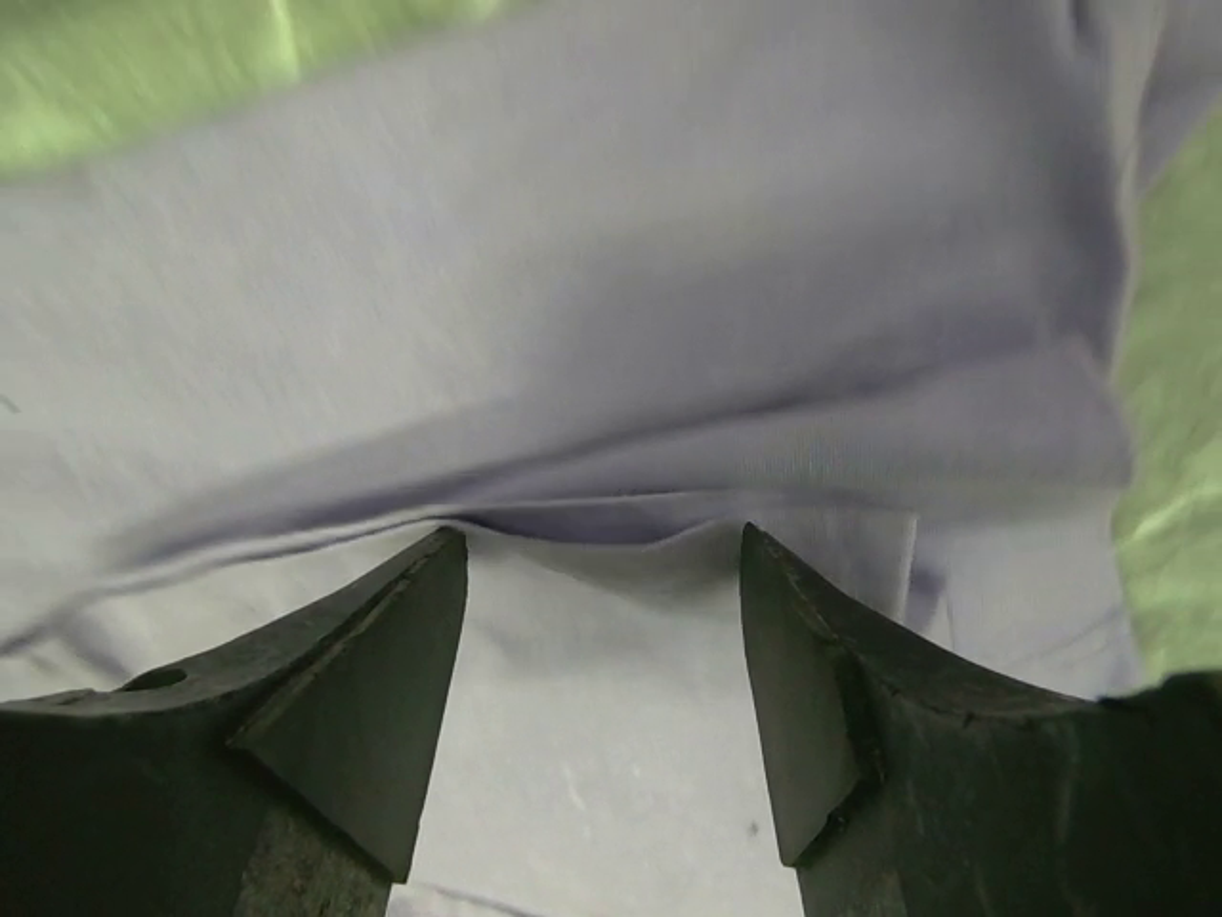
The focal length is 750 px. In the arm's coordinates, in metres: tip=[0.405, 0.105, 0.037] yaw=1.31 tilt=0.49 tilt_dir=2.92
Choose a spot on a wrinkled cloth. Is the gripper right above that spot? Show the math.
Wrinkled cloth: pixel (600, 285)
Spot straight below the gripper: (606, 496)
Gap right in the image ≈ -0.001 m
Gap up in the image ≈ 0.049 m
Image right, in the arm's axes = (cos(yaw), sin(yaw)) = (cos(1.31), sin(1.31)) = (0.258, 0.966)
Image up, in the arm's axes = (-sin(yaw), cos(yaw)) = (-0.966, 0.258)
Move = gap right * image right + gap up * image up = -0.001 * (0.258, 0.966) + 0.049 * (-0.966, 0.258) = (-0.048, 0.012) m
Goal = tip + move = (0.405, 0.105) + (-0.048, 0.012) = (0.357, 0.117) m
Length of the move = sqrt((-0.048)^2 + 0.012^2) = 0.049 m
Lined up (within 0.02 m)? 0.049 >= 0.02, so no
